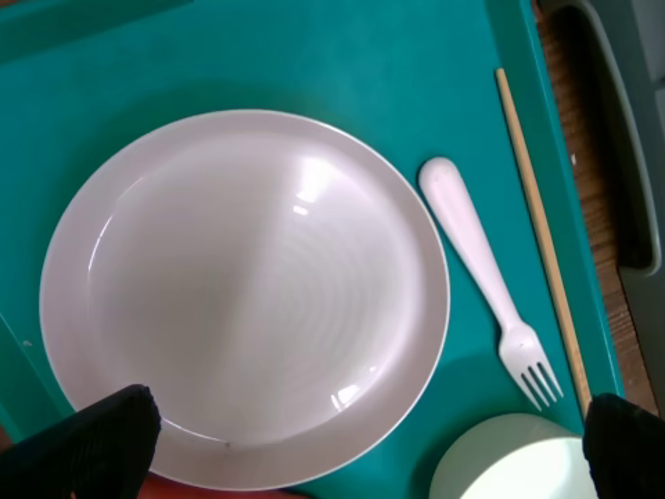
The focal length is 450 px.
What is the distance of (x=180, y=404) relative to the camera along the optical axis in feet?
0.777

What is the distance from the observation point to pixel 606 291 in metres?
0.261

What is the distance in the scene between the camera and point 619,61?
0.645 feet

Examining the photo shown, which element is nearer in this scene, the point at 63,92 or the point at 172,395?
the point at 63,92

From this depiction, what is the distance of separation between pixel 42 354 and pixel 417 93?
223mm

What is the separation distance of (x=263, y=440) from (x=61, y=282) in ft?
0.414

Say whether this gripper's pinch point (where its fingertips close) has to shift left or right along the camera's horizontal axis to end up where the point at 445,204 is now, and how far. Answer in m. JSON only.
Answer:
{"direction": "right", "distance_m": 0.051}

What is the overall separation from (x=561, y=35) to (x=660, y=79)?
2.54 inches

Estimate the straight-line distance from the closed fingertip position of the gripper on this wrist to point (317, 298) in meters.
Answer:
0.140

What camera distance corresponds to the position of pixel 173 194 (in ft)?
0.706

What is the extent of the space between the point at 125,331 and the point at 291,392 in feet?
0.288

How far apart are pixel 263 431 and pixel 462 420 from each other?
115 mm

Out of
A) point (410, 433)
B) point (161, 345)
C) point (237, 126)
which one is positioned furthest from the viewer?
point (410, 433)

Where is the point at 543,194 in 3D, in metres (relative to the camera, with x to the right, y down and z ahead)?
(0.115, -0.030, 0.235)

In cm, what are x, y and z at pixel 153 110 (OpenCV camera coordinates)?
(-8.1, -6.3, 21.2)

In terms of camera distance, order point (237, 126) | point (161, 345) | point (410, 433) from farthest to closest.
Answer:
point (410, 433) > point (161, 345) > point (237, 126)

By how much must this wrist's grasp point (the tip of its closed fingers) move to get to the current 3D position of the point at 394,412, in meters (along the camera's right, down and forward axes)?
(0.025, 0.052, 0.141)

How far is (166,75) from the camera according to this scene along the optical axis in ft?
0.691

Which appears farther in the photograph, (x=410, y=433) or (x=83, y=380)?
(x=410, y=433)

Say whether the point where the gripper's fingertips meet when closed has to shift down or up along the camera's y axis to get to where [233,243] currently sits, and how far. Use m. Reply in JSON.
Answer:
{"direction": "up", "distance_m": 0.037}

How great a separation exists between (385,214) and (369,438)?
0.118 meters

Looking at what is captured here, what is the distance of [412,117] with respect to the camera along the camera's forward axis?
0.737ft

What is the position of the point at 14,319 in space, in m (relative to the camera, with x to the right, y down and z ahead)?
(-0.149, 0.033, 0.223)

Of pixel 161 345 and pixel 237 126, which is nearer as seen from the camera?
pixel 237 126

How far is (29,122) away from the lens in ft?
0.685

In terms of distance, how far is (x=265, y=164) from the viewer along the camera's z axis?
0.710 ft

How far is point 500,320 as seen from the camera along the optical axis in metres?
0.247
